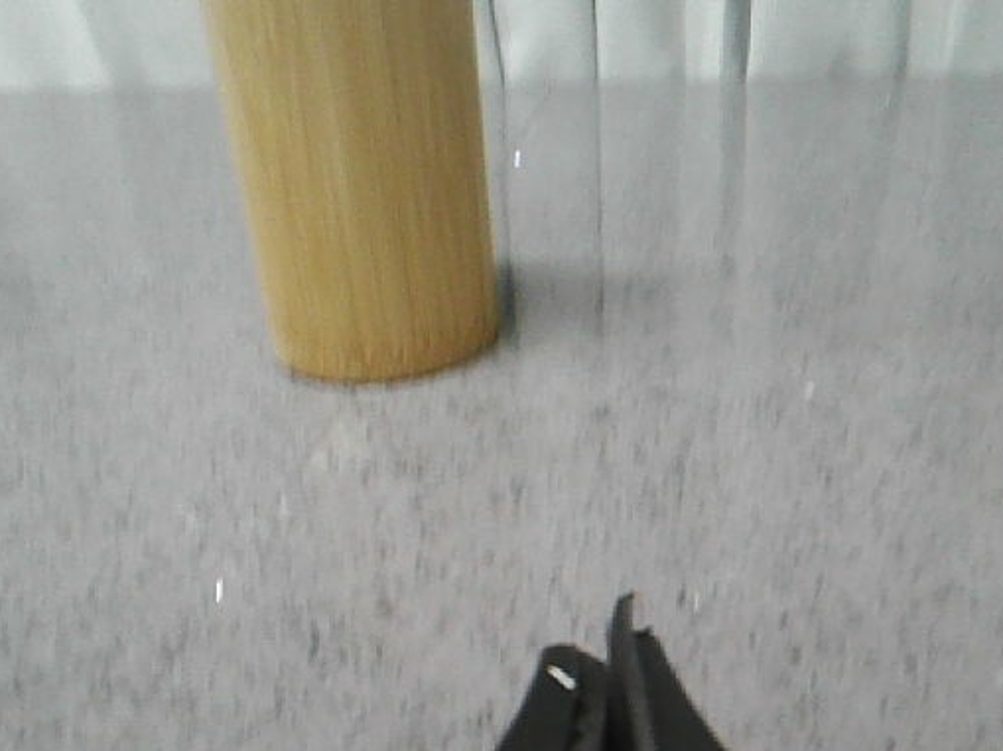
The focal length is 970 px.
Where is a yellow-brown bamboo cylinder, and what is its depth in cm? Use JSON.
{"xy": [351, 107], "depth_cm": 27.6}
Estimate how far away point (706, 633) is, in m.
0.21
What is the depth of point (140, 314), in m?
0.38
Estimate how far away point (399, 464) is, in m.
0.28
